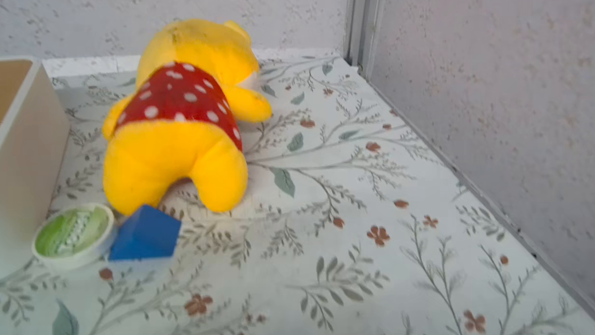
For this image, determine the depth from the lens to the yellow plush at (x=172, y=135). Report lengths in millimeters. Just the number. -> 218
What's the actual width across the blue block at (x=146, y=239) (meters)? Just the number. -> 0.040
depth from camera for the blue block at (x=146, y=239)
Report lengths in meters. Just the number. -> 0.215
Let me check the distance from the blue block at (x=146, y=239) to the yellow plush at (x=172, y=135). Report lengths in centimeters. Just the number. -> 6.7
